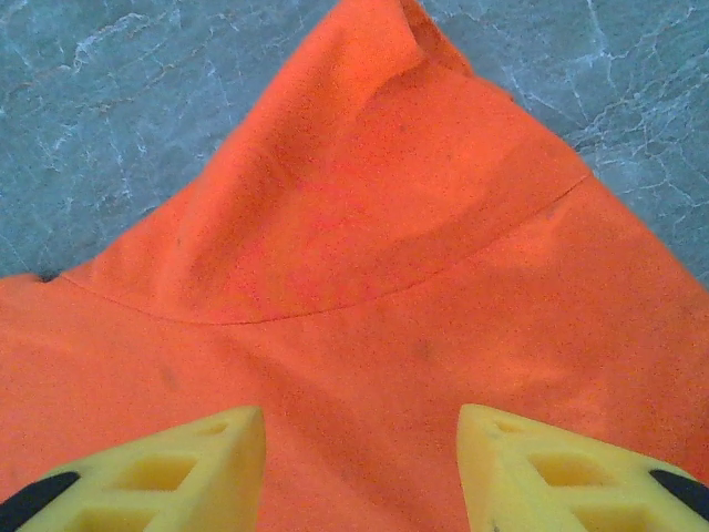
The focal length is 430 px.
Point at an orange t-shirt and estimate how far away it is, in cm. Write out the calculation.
Position in the image: (366, 254)
Edges: (83, 265), (680, 265)
Apparent size = 680 - 83 = 597 px
Physical size: about 22.3 cm
Depth = focal length * physical size / apparent size = 430 * 22.3 / 597 = 16.1 cm
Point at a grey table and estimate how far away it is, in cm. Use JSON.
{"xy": [111, 67], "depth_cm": 18.4}
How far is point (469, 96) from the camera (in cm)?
14.4
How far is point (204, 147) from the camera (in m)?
0.172
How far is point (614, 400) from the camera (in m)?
0.132
